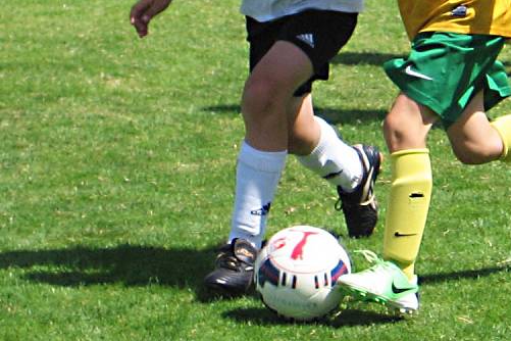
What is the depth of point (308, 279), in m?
6.878
